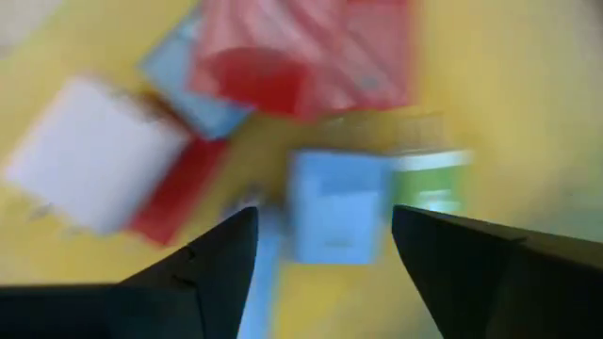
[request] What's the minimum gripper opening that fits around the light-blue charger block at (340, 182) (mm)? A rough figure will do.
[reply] 44
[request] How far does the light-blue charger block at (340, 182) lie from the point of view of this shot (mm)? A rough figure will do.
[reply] 140
